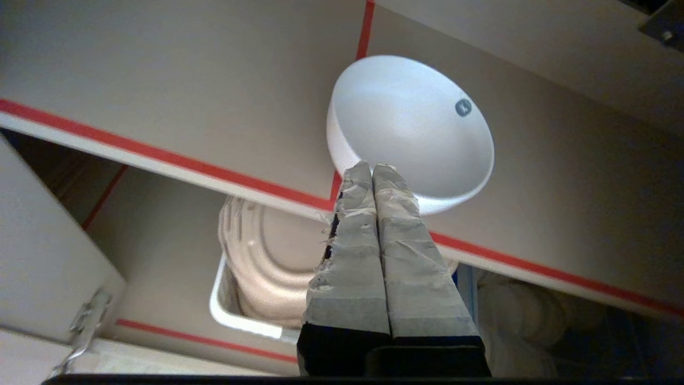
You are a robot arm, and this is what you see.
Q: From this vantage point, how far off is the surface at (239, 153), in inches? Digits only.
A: 10
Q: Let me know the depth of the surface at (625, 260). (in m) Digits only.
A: 0.32
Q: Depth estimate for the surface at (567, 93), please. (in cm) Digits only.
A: 43
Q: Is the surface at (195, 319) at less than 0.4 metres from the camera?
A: nope
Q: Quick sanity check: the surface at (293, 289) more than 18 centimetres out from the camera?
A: yep
